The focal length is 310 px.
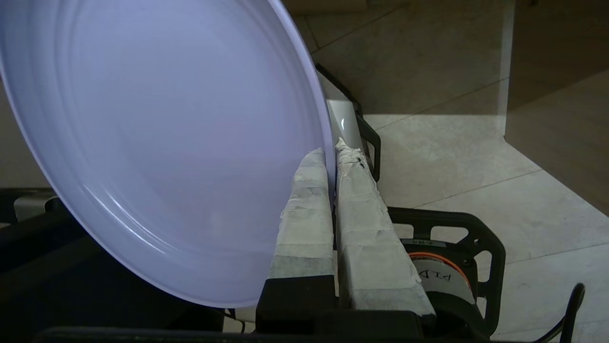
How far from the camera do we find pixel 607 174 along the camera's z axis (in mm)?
509

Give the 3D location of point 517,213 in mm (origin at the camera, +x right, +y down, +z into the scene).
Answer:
(696, 135, 982)

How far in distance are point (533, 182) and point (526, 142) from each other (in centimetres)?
24.1

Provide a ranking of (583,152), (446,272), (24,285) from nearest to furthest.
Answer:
(24,285), (446,272), (583,152)

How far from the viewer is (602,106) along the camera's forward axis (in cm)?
51.3

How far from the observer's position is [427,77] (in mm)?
912

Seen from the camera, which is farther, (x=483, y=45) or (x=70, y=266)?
(x=483, y=45)

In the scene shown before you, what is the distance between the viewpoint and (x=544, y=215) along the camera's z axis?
37.85 inches

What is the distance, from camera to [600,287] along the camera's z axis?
1.00 metres

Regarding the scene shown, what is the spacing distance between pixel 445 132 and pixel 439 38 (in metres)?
0.28

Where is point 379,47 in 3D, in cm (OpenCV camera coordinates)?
(22.9, -37.3, 91.6)

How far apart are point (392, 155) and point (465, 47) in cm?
37.6

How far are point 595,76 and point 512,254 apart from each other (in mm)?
705

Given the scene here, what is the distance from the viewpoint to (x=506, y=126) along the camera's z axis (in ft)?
2.90

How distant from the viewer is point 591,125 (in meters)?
0.54

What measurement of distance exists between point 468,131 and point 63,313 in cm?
101.2

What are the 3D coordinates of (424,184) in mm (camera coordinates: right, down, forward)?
(406, 42, 1030)

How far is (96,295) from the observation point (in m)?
0.27

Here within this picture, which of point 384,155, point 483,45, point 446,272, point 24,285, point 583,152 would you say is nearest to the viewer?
point 24,285

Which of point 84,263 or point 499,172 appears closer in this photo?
point 84,263

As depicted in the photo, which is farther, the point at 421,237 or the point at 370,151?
the point at 370,151

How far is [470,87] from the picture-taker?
35.07 inches

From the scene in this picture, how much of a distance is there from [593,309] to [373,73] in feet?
3.61
